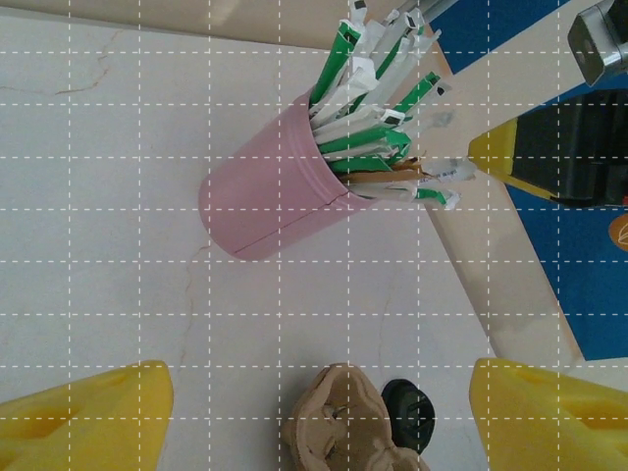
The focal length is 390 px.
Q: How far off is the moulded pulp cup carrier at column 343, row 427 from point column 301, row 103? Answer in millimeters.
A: 307
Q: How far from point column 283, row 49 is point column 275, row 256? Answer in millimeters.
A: 319
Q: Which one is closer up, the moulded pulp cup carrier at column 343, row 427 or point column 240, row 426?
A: point column 240, row 426
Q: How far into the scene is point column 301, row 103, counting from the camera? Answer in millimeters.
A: 279
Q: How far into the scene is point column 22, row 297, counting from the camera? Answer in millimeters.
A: 252
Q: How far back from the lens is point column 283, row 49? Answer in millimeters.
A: 549
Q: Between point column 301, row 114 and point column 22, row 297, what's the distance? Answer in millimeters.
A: 224
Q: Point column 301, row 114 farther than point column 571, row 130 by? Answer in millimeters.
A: 53
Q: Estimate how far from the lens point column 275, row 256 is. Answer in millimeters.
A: 413
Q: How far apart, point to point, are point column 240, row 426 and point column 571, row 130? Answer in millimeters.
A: 324
